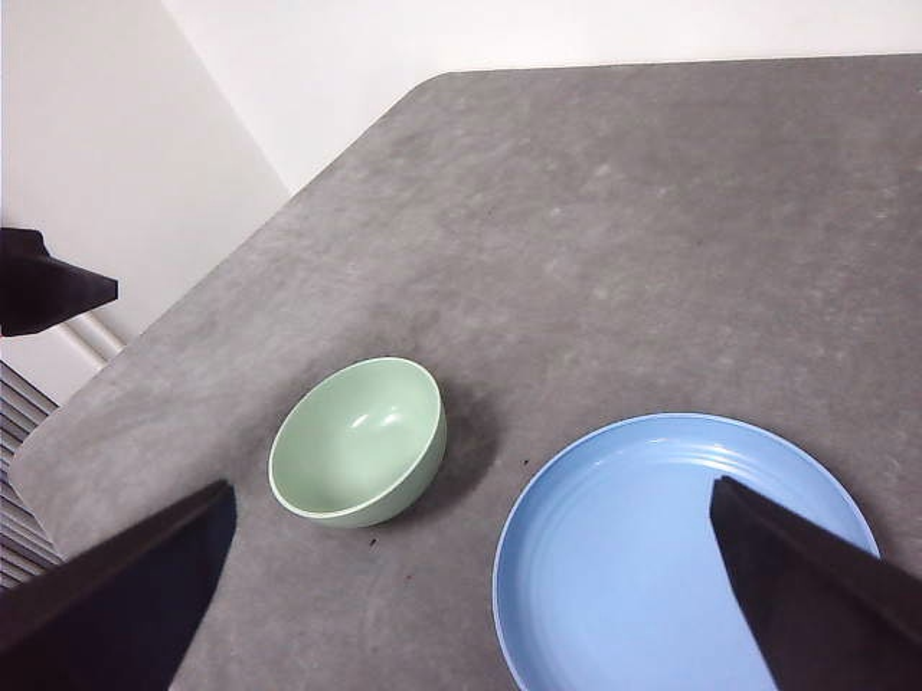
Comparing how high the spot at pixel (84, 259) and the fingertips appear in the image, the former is higher.
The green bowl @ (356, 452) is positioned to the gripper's left.
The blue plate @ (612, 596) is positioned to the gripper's right.
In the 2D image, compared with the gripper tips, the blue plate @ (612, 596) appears lower.
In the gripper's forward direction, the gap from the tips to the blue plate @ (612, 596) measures 190 millimeters.
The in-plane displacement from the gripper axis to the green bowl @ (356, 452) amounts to 94 millimeters to the left and 199 millimeters down.
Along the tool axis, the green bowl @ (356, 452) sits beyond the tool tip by 351 millimeters.
